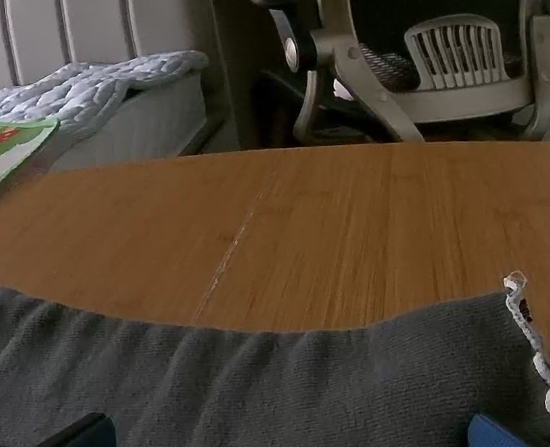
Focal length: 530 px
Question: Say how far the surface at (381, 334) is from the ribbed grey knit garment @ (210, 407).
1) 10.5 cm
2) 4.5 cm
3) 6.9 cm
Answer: 3)

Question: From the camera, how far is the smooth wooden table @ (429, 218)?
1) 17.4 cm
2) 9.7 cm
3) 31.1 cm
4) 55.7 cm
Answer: 3)

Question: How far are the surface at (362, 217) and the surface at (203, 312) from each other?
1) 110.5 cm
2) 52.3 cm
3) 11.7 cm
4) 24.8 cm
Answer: 3)

